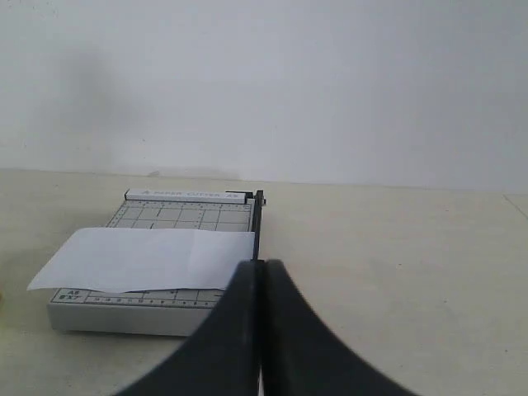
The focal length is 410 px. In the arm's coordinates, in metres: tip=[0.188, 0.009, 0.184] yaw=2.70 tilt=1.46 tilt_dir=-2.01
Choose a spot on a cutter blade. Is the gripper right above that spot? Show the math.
Cutter blade: at (257, 223)
Going straight down, the gripper lands: below the image
Error right in the image ~ 0.003 m
Error up in the image ~ 0.335 m
Image right, in the arm's axes = (cos(yaw), sin(yaw)) = (cos(2.70), sin(2.70)) = (-0.904, 0.427)
Image up, in the arm's axes = (-sin(yaw), cos(yaw)) = (-0.427, -0.904)
Move = error right * image right + error up * image up = 0.003 * (-0.904, 0.427) + 0.335 * (-0.427, -0.904) = (-0.146, -0.302) m
New position = tip + move = (0.188, 0.009) + (-0.146, -0.302) = (0.042, -0.293) m
Distance to move = sqrt((-0.146)**2 + (-0.302)**2) = 0.335 m
Lined up (within 0.02 m)? 0.335 >= 0.02, so no
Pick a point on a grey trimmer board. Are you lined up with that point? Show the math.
Grey trimmer board: at (124, 313)
Going straight down, the gripper lands: below the image
Error right in the image ~ -0.119 m
Error up in the image ~ 0.188 m
Image right, in the arm's axes = (cos(yaw), sin(yaw)) = (cos(2.70), sin(2.70)) = (-0.904, 0.427)
Image up, in the arm's axes = (-sin(yaw), cos(yaw)) = (-0.427, -0.904)
Move = error right * image right + error up * image up = -0.119 * (-0.904, 0.427) + 0.188 * (-0.427, -0.904) = (0.027, -0.221) m
New position = tip + move = (0.188, 0.009) + (0.027, -0.221) = (0.215, -0.212) m
Distance to move = sqrt(0.027**2 + (-0.221)**2) = 0.223 m
Lined up (within 0.02 m)? 0.223 >= 0.02, so no
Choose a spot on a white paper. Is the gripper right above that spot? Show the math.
White paper: at (148, 259)
Going straight down, the gripper lands: below the image
Error right in the image ~ -0.112 m
Error up in the image ~ 0.259 m
Image right, in the arm's axes = (cos(yaw), sin(yaw)) = (cos(2.70), sin(2.70)) = (-0.904, 0.427)
Image up, in the arm's axes = (-sin(yaw), cos(yaw)) = (-0.427, -0.904)
Move = error right * image right + error up * image up = -0.112 * (-0.904, 0.427) + 0.259 * (-0.427, -0.904) = (-0.009, -0.282) m
New position = tip + move = (0.188, 0.009) + (-0.009, -0.282) = (0.179, -0.273) m
Distance to move = sqrt((-0.009)**2 + (-0.282)**2) = 0.282 m
Lined up (within 0.02 m)? 0.282 >= 0.02, so no
